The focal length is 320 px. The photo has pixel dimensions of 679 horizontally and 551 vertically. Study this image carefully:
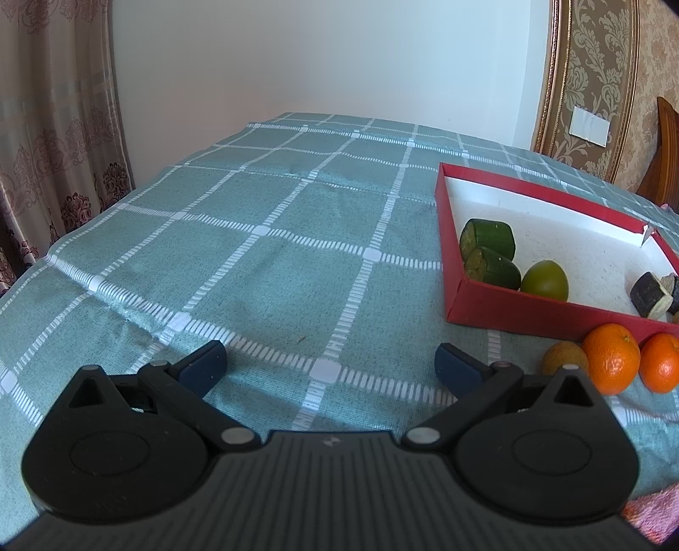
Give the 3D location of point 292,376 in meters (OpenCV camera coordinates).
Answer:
(-0.019, 0.052, 0.146)

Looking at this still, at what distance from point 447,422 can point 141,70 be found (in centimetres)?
103.0

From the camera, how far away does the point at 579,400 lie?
0.071m

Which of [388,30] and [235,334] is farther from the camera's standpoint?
[388,30]

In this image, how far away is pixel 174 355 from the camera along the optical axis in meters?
0.150

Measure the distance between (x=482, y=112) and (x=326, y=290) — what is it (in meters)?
0.824

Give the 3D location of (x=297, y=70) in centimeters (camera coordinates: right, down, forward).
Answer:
(-8.8, -51.1, 70.1)

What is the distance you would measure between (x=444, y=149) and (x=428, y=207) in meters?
0.233

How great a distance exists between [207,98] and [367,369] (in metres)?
0.861

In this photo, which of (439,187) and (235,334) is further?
(439,187)

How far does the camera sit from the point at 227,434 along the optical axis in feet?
0.201

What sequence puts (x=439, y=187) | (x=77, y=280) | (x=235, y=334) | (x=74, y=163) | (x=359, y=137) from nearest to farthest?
(x=235, y=334) → (x=77, y=280) → (x=439, y=187) → (x=359, y=137) → (x=74, y=163)

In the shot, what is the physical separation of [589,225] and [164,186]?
1.628 ft

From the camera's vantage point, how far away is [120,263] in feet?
0.678

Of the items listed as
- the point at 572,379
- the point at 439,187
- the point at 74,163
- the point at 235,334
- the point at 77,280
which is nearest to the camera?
the point at 572,379

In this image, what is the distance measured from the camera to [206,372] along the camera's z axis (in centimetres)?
11.6

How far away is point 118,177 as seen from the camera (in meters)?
0.822

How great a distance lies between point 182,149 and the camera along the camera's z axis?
822 millimetres

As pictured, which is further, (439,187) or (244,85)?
(244,85)

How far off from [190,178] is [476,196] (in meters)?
0.318

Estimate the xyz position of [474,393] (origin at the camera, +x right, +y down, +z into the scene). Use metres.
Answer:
(0.040, 0.035, 0.077)

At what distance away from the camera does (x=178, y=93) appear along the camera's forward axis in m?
0.718

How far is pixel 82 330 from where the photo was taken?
153 mm
